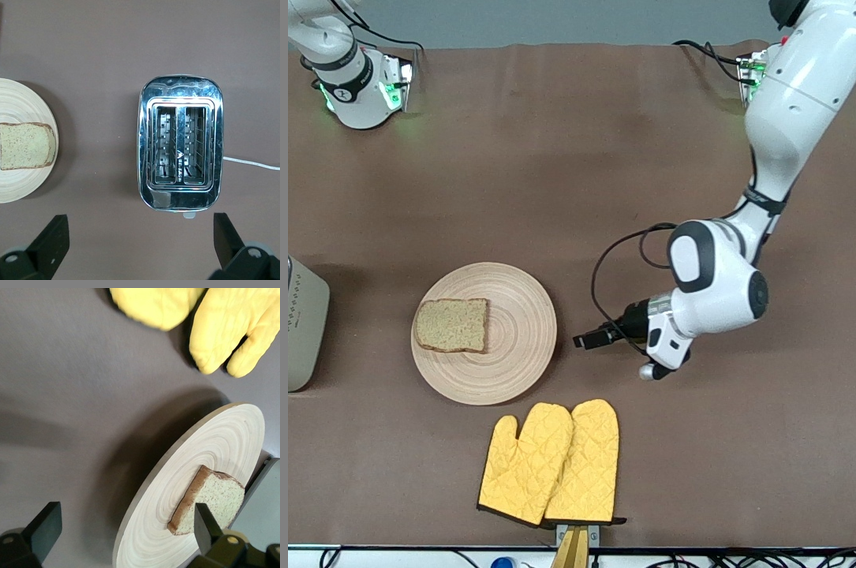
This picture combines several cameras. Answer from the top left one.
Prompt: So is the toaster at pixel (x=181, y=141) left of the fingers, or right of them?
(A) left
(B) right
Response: B

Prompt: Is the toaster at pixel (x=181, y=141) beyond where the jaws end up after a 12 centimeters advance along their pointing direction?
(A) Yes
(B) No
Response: A

